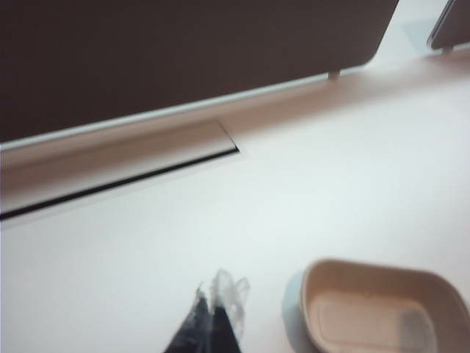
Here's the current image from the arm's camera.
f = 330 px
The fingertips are 12 inches off the table.
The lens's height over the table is 16 inches.
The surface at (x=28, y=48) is 7 inches above the table.
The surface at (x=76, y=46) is 7 inches above the table.
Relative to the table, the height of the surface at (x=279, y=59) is 4 inches.
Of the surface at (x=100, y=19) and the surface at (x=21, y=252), the surface at (x=21, y=252) is lower.
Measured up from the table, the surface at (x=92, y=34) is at 7 inches.
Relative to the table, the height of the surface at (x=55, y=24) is 8 inches.
